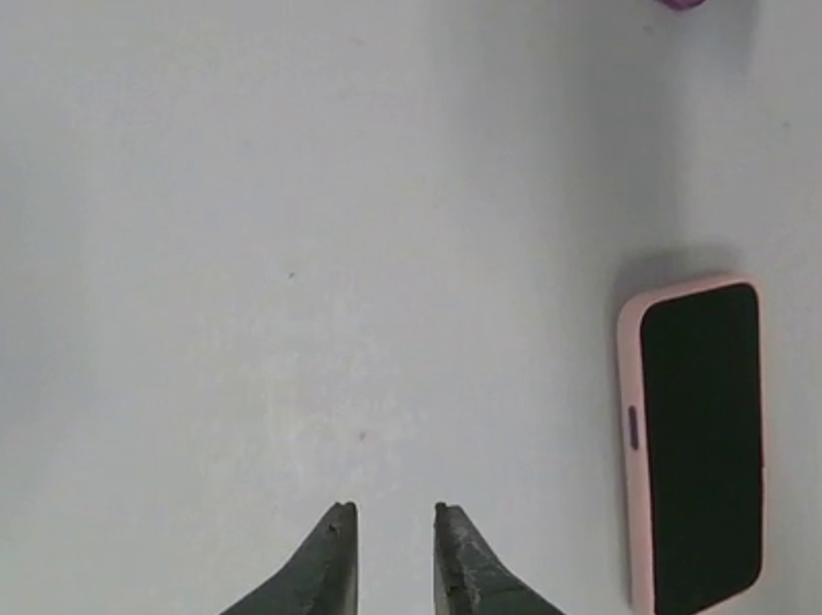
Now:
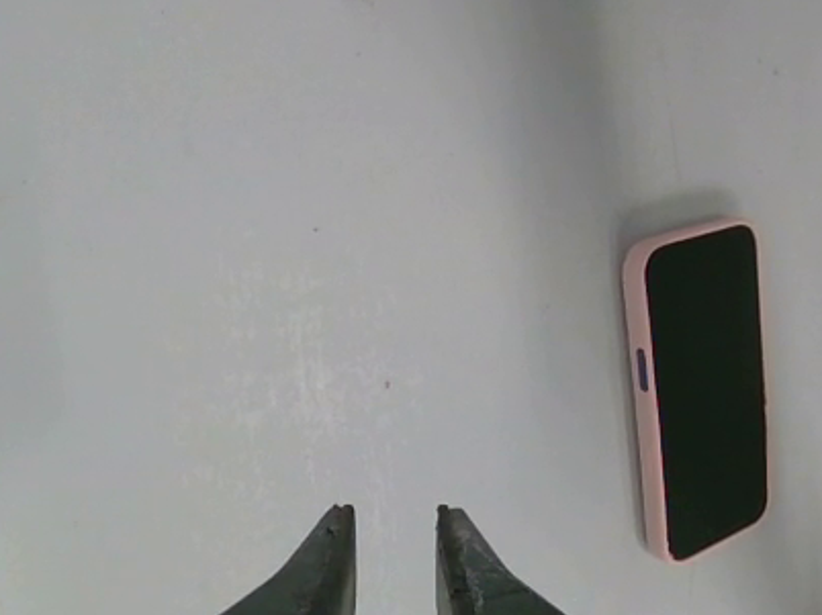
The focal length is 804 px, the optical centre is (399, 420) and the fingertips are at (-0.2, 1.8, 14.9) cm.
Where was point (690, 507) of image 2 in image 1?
[679, 570]
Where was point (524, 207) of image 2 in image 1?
[515, 257]
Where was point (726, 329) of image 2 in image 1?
[724, 389]
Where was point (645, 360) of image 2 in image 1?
[636, 418]
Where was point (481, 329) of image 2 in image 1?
[464, 382]
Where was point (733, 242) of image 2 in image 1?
[735, 299]
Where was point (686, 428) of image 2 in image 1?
[677, 488]
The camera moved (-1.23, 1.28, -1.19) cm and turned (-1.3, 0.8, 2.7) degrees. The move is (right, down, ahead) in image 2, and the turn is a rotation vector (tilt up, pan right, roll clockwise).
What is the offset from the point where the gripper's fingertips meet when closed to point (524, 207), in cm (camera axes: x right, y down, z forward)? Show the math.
Same point in image 1: (515, 257)
Lens distortion: small
Without the rotation = (515, 257) rotated by (1.3, -0.8, -2.7) degrees = (496, 233)
Parallax in x = 496 - 524 = -28 px
Pixels from centre = 496 - 399 = 97 px
Depth = (focal length × move right - pixels from centre × move ahead) / parallax = (804 × (-1.23) - 97 × (-1.19)) / (-28) = (-988.92 - (-115.43)) / (-28) = -873.49 / (-28) = 31.2 cm
Right of the camera = (x - centre x) × depth / focal length = (524 - 399) × 31.2 / 804 = 4.9 cm
Down from the camera = (y - centre y) × depth / focal length = (207 - 420) × 31.2 / 804 = -8.3 cm
Offset = (right, down, depth) - fingertips = (4.9, -8.3, 31.2) - (-0.2, 1.8, 14.9) = (5.1, -10.1, 16.3) cm
Would the fingertips close on that exact spot? no
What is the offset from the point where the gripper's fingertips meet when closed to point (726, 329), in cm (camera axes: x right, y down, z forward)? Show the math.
Same point in image 1: (724, 389)
Lens distortion: small
Without the rotation = (724, 389) rotated by (1.3, -0.8, -2.7) degrees = (709, 356)
Parallax in y = 356 - 329 = 27 px
Pixels from centre = 356 - 420 = -64 px
Depth = (focal length × move down - pixels from centre × move ahead) / parallax = (804 × 1.28 - (-64) × (-1.19)) / 27 = (1029.12 - 76.16) / 27 = 952.96 / 27 = 35.3 cm
Right of the camera = (x - centre x) × depth / focal length = (726 - 399) × 35.3 / 804 = 14.4 cm
Down from the camera = (y - centre y) × depth / focal length = (329 - 420) × 35.3 / 804 = -4.0 cm
Offset = (right, down, depth) - fingertips = (14.4, -4.0, 35.3) - (-0.2, 1.8, 14.9) = (14.6, -5.8, 20.4) cm
Would the fingertips close on that exact spot? no
